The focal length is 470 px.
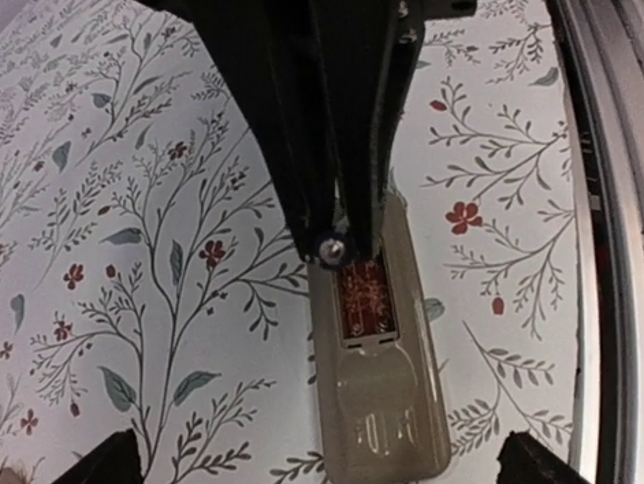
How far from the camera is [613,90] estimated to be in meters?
0.246

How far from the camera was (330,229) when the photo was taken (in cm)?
11.9

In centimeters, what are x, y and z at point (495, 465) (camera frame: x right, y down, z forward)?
(6.9, 9.0, 16.4)

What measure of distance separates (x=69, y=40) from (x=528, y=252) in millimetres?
497

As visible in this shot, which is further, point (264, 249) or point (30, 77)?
point (30, 77)

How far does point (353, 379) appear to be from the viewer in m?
0.173

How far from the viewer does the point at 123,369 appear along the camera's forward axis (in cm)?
22.0

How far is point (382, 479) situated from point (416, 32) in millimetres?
152

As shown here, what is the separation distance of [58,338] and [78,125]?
187 mm

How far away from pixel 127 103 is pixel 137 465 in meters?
0.311

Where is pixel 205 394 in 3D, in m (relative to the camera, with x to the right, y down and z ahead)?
(-0.054, 0.071, 0.206)

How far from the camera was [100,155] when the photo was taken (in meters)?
0.310

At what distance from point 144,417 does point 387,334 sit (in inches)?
4.90

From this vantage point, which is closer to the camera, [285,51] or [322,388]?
[285,51]

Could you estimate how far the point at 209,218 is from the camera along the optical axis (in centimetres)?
25.8

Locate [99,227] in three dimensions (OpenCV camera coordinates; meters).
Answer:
(-0.142, -0.008, 0.274)

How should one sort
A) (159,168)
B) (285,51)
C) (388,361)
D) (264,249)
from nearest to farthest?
(285,51) < (388,361) < (264,249) < (159,168)

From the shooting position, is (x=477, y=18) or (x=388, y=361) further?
(x=477, y=18)

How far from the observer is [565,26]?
11.26 inches

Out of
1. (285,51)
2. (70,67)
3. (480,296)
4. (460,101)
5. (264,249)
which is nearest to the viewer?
(285,51)

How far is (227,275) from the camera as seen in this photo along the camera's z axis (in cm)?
23.6

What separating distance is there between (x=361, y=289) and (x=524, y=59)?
196 millimetres

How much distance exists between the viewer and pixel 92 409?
0.212m
